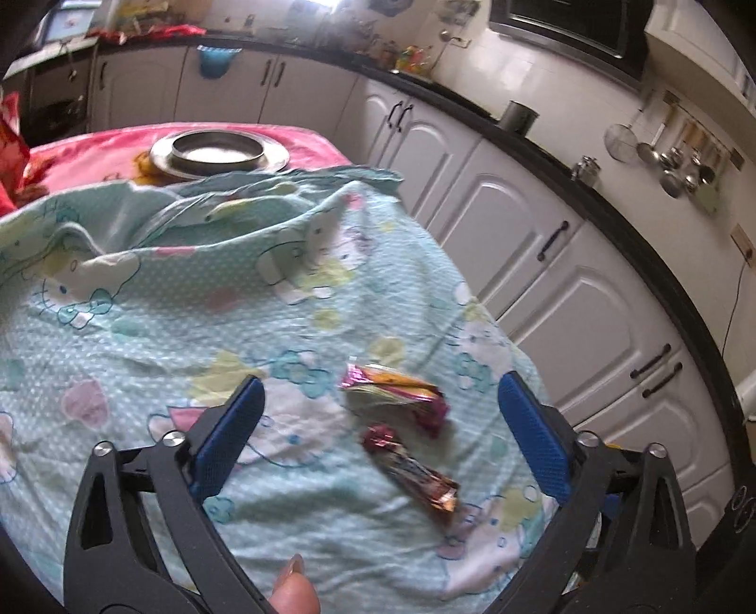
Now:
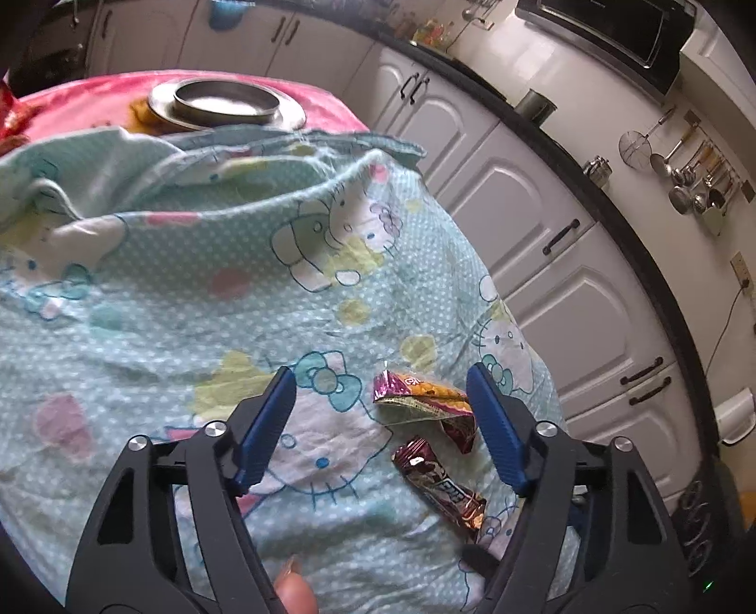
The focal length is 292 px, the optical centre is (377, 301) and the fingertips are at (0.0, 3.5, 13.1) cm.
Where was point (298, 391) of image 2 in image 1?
[276, 382]
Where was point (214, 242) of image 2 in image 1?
[209, 268]
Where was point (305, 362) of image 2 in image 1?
[282, 359]
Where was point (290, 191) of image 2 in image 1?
[271, 224]
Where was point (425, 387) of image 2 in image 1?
[386, 376]
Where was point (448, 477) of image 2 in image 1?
[413, 458]
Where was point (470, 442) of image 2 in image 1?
[437, 428]
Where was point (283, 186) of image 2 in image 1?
[267, 220]
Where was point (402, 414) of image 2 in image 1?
[365, 399]
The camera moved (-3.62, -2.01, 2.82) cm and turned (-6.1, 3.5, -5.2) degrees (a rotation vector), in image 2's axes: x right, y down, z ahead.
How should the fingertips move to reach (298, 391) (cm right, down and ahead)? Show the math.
Same point in image 1: (276, 382)
Lens distortion: small
Without the rotation = (276, 382) rotated by (6.1, -3.5, 5.2) degrees = (252, 341)
Disparity in y = 341 − 391 = -50 px
Pixels from centre = 341 − 301 = 40 px
Depth = (focal length × move down − pixels from centre × move ahead) / disparity = (292 × (-2.01) − 40 × 2.82) / (-50) = (-586.92 − 112.8) / (-50) = -699.72 / (-50) = 14.0 cm
Right of the camera ≈ -4.0 cm
Down from the camera ≈ 4.6 cm
Offset = (right, down, depth) − fingertips = (-4.0, 4.6, 14.0) − (0.0, 3.5, 13.1) = (-4.0, 1.1, 0.9) cm
If I closed now, would that point be between the fingertips? maybe
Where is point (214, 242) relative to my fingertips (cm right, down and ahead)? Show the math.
Same point in image 1: (209, 268)
Lens distortion: too large to triangulate
Depth by eye ≈ 14.4 cm
Right of the camera ≈ -9.2 cm
Down from the camera ≈ -3.3 cm
Offset = (right, down, depth) − fingertips = (-9.2, -3.3, 14.4) − (0.0, 3.5, 13.1) = (-9.2, -6.8, 1.3) cm
If I closed now, would that point be between the fingertips? no
